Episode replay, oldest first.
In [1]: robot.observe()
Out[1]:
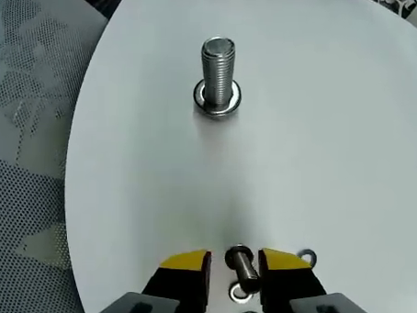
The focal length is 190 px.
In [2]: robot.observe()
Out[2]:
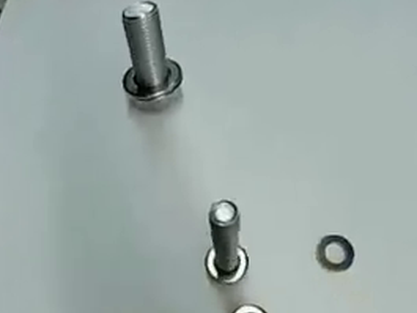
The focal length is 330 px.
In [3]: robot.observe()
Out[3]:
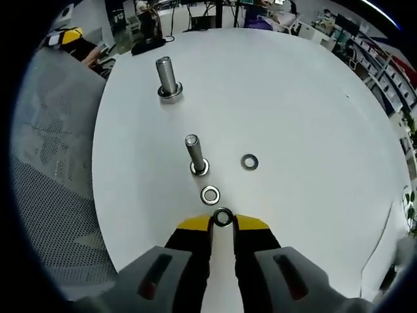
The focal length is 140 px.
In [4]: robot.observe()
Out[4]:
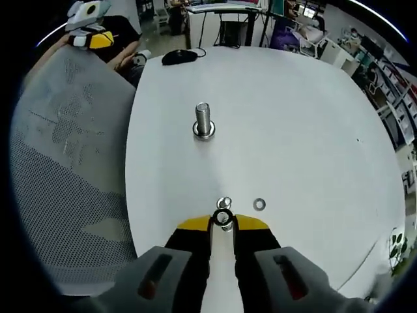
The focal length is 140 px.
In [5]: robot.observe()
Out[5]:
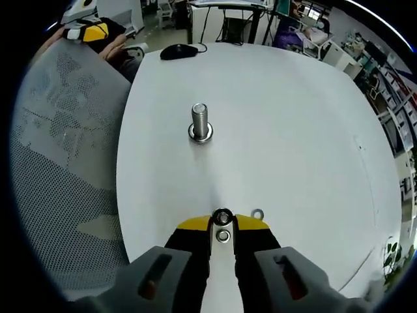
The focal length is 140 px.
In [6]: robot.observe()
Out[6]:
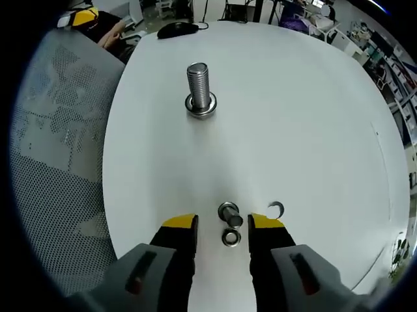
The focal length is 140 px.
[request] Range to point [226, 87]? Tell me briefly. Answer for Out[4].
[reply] Approximately 29.1 centimetres.
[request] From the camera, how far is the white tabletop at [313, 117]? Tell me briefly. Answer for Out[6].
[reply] Somewhere near 17.0 centimetres.
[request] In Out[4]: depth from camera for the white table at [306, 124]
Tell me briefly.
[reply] Looks like 25.8 centimetres.
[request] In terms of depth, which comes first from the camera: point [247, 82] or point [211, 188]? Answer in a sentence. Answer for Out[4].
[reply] Point [211, 188] is nearer.
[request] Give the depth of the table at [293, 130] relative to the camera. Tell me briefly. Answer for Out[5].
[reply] 23.6 centimetres or so.
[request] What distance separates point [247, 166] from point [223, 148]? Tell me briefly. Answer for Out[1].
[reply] approx 2.3 centimetres
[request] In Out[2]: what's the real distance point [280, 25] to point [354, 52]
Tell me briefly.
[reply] Around 6.4 centimetres, point to point.
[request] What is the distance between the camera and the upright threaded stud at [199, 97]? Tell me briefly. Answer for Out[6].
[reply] Somewhere near 13.2 centimetres.
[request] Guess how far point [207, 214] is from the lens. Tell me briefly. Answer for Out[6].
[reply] 12.9 centimetres or so.
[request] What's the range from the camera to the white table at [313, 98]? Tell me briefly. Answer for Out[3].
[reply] 20.6 centimetres, roughly.
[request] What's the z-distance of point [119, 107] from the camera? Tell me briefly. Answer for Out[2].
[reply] Looks like 21.3 centimetres.
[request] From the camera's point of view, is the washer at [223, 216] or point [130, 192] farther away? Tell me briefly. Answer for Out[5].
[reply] Looks like point [130, 192].
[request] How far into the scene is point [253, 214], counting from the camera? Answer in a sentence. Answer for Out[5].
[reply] It's roughly 17.5 centimetres from the lens.
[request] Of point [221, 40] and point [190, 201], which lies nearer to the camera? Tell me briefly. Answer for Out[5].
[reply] Point [190, 201], by the look of it.
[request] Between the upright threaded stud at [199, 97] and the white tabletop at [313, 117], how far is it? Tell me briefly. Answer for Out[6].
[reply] About 17.0 centimetres apart.
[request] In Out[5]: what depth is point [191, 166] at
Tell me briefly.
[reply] 19.7 centimetres, roughly.
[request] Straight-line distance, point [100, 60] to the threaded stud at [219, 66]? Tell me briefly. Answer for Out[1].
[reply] Approximately 17.8 centimetres.
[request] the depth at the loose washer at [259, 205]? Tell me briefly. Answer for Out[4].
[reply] 18.9 centimetres.
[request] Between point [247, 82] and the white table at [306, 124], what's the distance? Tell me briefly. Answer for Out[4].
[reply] 17.7 centimetres
